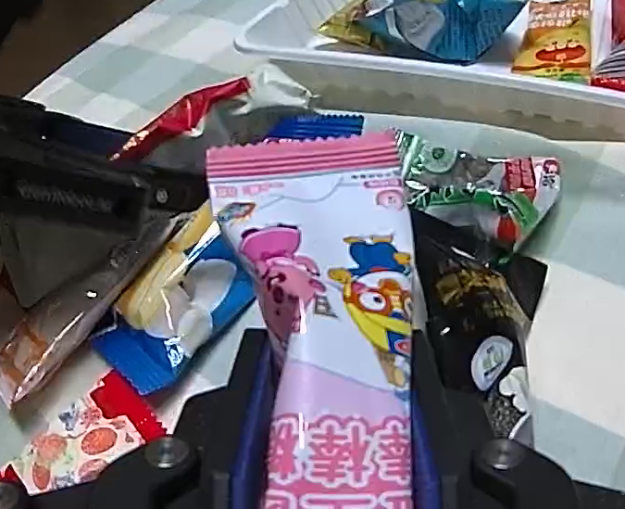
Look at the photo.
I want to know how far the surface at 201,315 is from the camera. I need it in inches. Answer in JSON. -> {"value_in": 7.8}
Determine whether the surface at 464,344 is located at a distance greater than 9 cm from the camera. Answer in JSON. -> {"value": true}
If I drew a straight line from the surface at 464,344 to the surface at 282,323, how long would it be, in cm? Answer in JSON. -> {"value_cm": 5.8}
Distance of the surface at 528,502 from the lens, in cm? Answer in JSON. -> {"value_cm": 6.9}
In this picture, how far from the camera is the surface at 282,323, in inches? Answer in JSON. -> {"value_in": 4.6}
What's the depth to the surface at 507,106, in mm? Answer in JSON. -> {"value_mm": 234}
